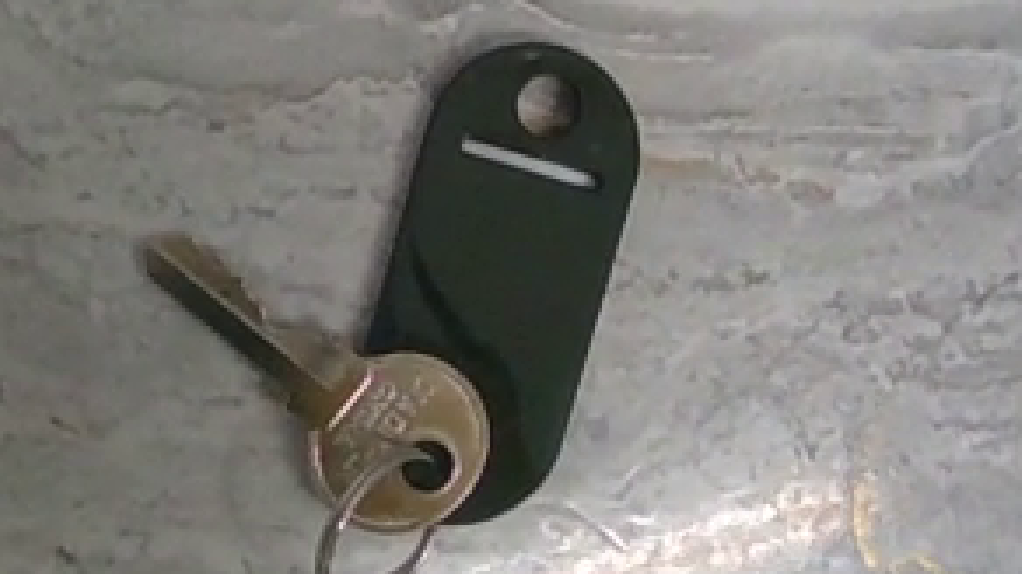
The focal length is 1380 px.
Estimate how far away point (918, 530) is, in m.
0.155
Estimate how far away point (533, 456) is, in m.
0.139
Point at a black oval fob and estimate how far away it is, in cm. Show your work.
Position in the image: (526, 169)
Edges: (389, 253), (598, 310)
Size in pixels = sqrt((598 - 389)^2 + (310 - 253)^2) = 217 px
Physical size: about 2.2 cm
Depth = focal length * physical size / size in pixels = 1380 * 2.2 / 217 = 14.0 cm
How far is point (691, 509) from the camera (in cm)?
14.8
